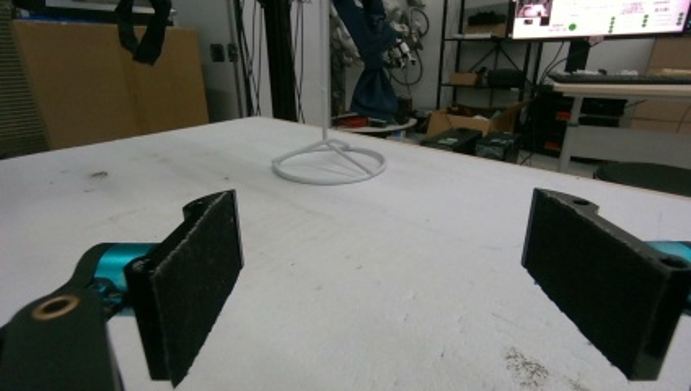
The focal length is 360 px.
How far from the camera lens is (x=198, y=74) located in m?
1.925

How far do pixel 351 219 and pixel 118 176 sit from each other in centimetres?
29.2

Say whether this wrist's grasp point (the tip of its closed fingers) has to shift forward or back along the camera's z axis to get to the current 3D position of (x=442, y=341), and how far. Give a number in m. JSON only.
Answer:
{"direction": "forward", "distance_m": 0.062}

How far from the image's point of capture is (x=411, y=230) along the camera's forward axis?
0.280m

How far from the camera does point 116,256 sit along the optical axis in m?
0.072

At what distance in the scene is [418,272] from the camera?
0.227 meters

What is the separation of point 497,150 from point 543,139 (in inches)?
47.64

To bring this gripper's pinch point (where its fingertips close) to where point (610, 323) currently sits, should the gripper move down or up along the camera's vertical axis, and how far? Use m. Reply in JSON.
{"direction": "down", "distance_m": 0.019}

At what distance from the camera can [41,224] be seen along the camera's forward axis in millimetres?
300

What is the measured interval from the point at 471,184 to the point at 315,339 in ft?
0.826

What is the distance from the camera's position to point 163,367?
2.61 inches

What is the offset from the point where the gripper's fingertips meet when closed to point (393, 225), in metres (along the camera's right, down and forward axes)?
(0.030, 0.019, 0.176)

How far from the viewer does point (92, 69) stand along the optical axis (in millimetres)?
1614

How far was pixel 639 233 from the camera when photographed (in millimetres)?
268

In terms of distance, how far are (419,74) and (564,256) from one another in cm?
356.7

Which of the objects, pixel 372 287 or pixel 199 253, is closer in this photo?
pixel 199 253

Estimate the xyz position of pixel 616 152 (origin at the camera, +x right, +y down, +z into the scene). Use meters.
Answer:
(1.232, -0.193, 1.596)

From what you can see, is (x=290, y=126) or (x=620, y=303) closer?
(x=620, y=303)

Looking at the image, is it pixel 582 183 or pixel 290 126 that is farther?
pixel 290 126

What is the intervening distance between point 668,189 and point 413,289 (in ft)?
3.566

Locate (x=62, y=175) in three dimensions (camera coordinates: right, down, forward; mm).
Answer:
(-334, -23, 415)

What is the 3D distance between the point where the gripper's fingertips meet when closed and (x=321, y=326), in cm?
9.8

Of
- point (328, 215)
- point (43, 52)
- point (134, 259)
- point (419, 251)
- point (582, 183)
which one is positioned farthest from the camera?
point (43, 52)

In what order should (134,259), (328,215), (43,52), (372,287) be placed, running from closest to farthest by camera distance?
(134,259) → (372,287) → (328,215) → (43,52)

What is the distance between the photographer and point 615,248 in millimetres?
68

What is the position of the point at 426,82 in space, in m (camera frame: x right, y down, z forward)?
(0.769, -1.074, 3.376)

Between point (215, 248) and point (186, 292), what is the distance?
0.052 feet
